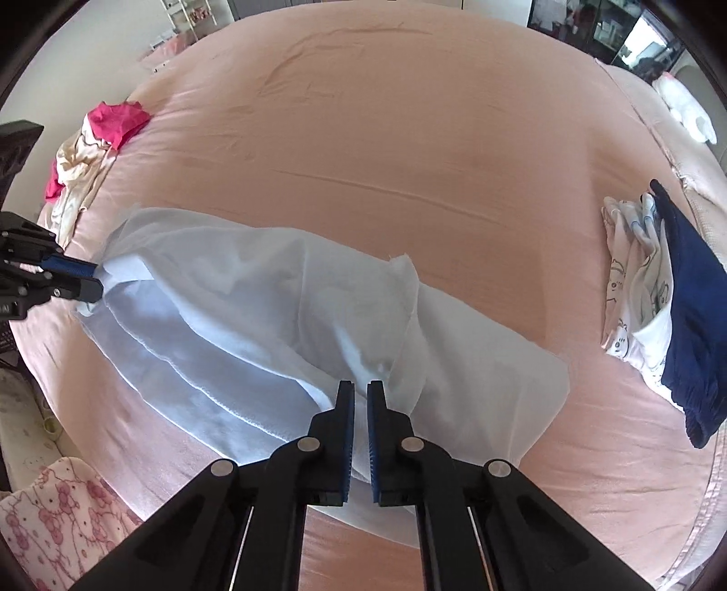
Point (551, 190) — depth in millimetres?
Estimated at 164 millimeters.

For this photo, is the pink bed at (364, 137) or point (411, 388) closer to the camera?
Closer: point (411, 388)

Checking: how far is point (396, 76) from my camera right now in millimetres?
Somewhere near 218 millimeters.

